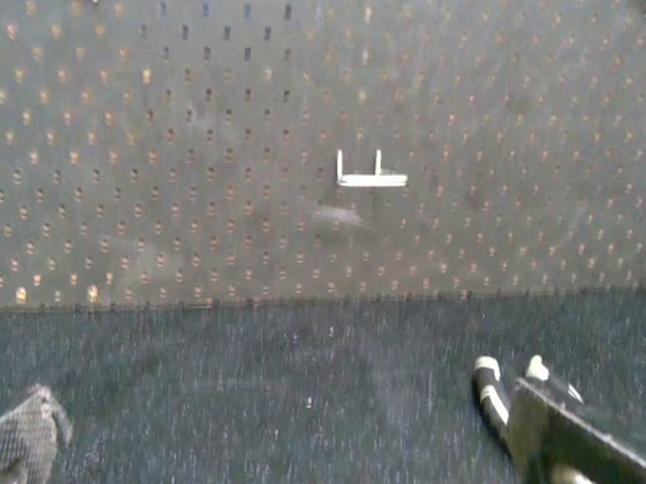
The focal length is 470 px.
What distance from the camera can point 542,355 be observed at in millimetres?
362

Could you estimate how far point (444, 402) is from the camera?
303mm

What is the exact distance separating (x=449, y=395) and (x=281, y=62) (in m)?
0.242

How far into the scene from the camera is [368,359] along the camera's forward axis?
32.7cm

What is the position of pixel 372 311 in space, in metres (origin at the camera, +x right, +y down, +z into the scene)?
(0.038, 0.055, 0.375)

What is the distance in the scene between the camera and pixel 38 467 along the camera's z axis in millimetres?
82

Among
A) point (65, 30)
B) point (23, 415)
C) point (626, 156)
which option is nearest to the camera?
point (23, 415)

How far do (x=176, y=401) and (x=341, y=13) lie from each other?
0.877ft

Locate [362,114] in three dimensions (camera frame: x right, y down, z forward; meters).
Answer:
(0.027, -0.089, 0.331)

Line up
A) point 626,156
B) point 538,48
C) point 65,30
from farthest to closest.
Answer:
point 626,156
point 538,48
point 65,30

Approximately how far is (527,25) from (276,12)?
0.557ft

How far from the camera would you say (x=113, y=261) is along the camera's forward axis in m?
0.338

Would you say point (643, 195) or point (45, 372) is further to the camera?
point (643, 195)

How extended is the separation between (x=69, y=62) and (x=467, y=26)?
0.862 feet

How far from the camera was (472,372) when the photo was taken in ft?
1.076

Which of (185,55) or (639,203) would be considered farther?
(639,203)

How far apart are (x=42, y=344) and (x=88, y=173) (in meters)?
0.125

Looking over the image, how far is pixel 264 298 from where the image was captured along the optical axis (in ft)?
1.227

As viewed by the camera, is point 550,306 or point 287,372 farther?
point 550,306

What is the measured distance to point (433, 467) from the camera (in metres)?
0.265

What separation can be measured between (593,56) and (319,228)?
0.738ft

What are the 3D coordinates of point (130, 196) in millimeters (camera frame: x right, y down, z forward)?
(-138, -33, 322)

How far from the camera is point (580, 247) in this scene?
0.411 m
